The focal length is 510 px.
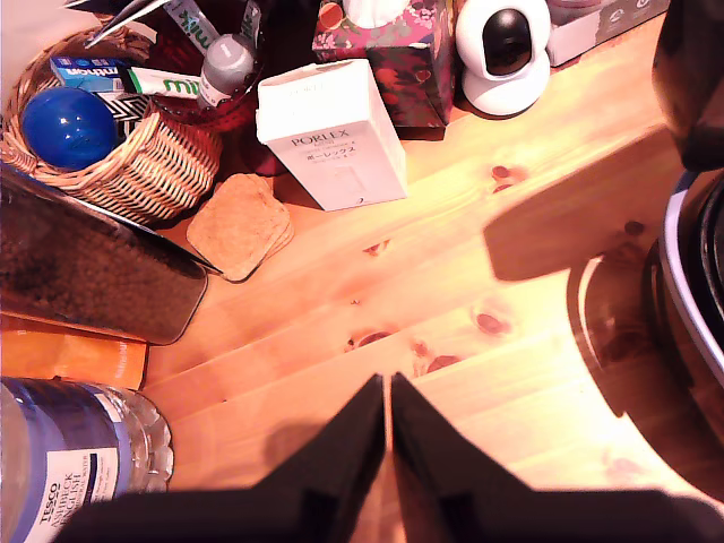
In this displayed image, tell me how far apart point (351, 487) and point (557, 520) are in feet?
0.12

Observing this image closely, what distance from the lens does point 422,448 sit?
91 millimetres

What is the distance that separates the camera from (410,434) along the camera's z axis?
97mm

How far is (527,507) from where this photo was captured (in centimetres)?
5.4

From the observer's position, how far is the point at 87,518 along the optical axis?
0.06 meters

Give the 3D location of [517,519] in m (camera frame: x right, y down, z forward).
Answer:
(0.016, 0.026, 0.053)

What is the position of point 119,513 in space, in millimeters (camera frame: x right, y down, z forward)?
(-27, 27, 56)

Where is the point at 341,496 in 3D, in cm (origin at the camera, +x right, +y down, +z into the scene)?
(-0.4, 3.4, 7.7)

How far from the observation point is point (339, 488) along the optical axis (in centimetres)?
7.9

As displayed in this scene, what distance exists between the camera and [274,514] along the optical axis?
0.181ft

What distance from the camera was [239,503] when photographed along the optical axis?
0.06 meters

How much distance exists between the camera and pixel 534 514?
0.05 metres

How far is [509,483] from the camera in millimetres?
77
